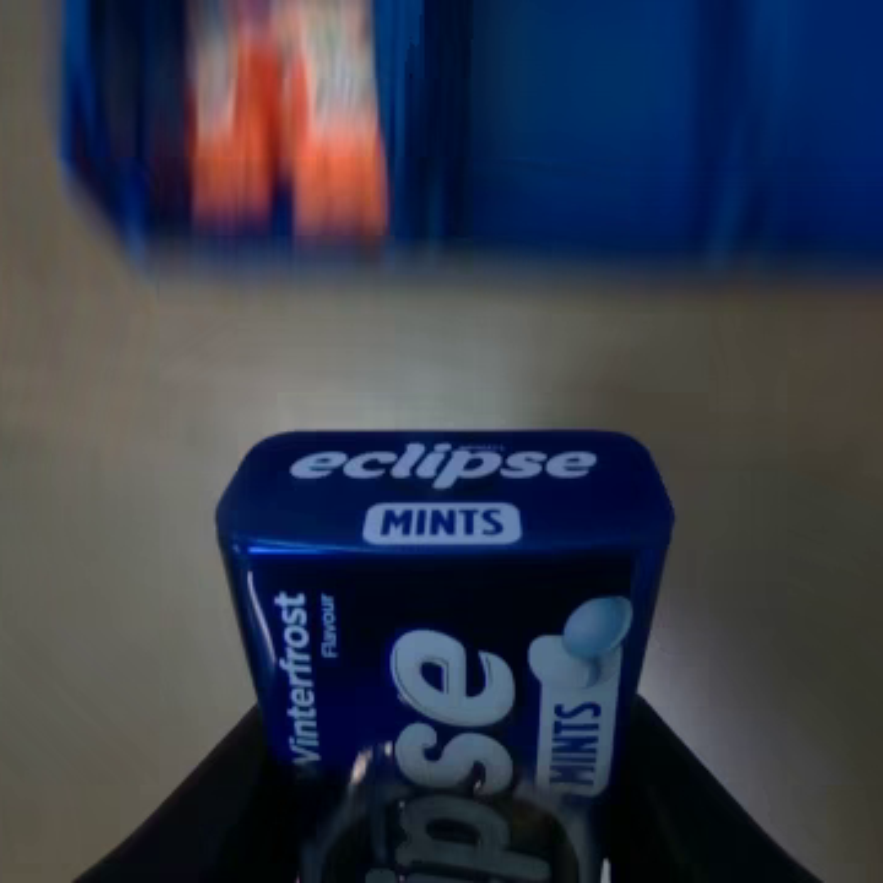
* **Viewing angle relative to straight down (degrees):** 8
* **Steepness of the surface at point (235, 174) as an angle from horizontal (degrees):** 25
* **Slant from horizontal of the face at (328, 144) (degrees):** 11
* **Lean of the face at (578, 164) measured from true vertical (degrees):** 85
